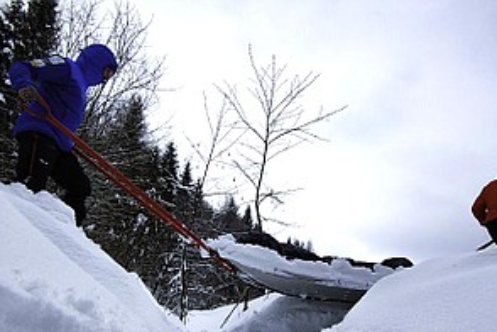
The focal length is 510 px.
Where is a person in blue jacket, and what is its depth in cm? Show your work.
Position in the image: (65, 109)
Edge pixels: (63, 58), (76, 224)
Apparent size = √((76 - 63)² + (224 - 58)²) = 167 px
Actual size ≈ 134.8 cm
Distance from the camera = focal length · actual size / apparent size = 510 · 134.8 / 167 = 411.7 cm
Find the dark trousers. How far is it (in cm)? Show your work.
Position in the image: (54, 168)
Edge pixels: (16, 136), (85, 202)
Apparent size = √((85 - 16)² + (202 - 136)²) = 95 px
Actual size ≈ 74.8 cm
Distance from the camera = focal length · actual size / apparent size = 510 · 74.8 / 95 = 401.6 cm
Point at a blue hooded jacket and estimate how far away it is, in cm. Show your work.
Position in the image: (60, 88)
Edge pixels: (12, 132), (105, 46)
Apparent size = √((105 - 12)² + (132 - 46)²) = 127 px
Actual size ≈ 103.8 cm
Distance from the camera = focal length · actual size / apparent size = 510 · 103.8 / 127 = 416.8 cm
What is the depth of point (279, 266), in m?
4.78
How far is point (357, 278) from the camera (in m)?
4.97
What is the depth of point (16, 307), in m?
1.83
